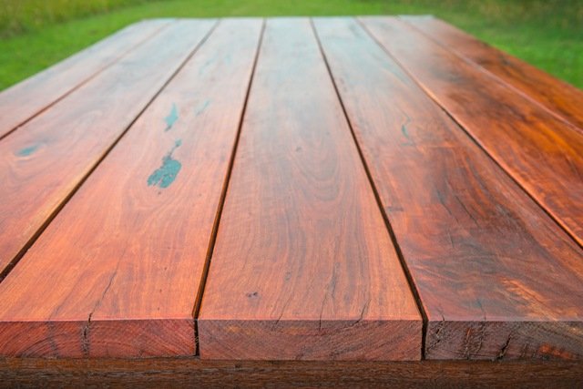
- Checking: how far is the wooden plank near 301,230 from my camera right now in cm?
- approximately 104.8 centimetres
